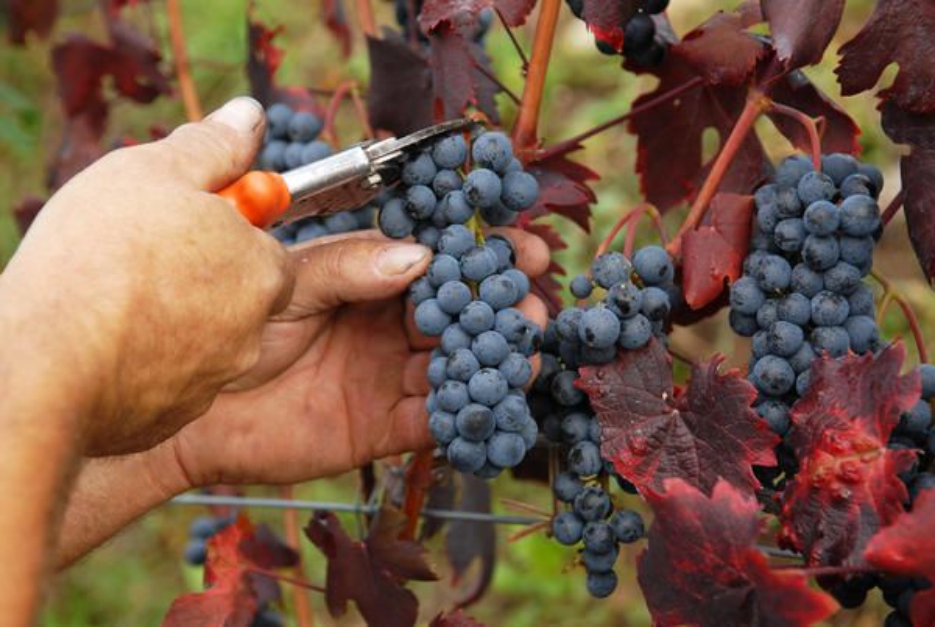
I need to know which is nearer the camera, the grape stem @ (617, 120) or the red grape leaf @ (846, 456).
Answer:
The red grape leaf
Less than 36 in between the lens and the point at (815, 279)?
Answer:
Yes
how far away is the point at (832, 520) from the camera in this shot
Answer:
63.0 cm
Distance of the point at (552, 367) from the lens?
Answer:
73.4 cm
